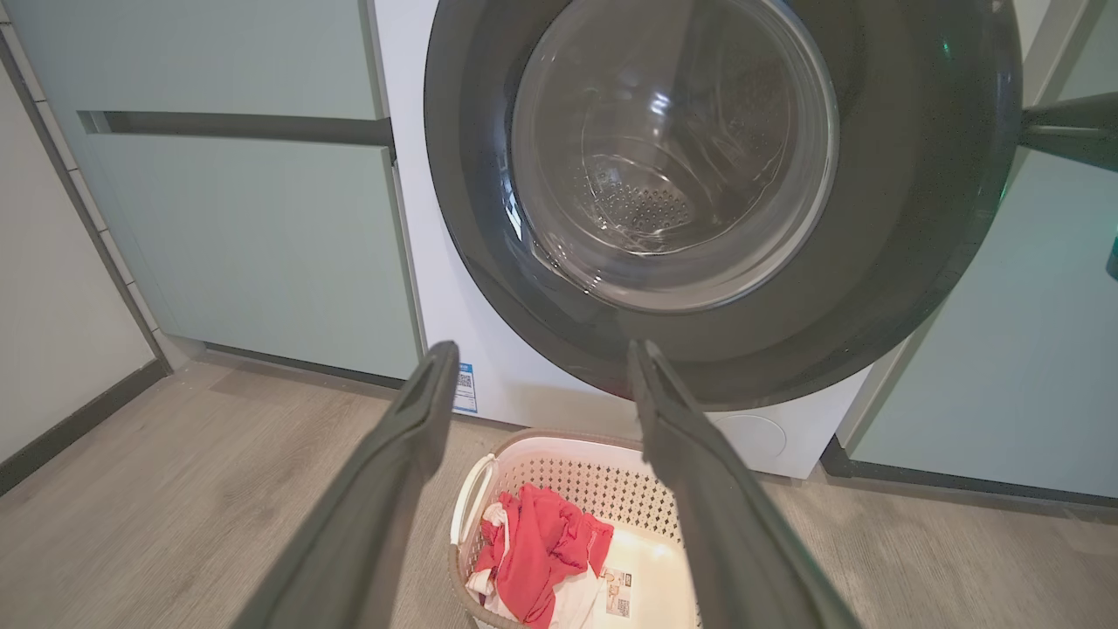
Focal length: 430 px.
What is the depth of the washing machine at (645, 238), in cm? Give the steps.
Real span ≈ 60.1 cm
Opposite edges: (405, 238), (981, 238)
Apparent span = 981 - 405 = 576 px
Distance = focal length × real span / apparent span = 430 × 60.1 / 576 = 44.9 cm
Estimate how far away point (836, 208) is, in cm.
39.8
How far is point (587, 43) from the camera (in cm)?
41.4
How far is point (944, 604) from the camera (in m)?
0.515
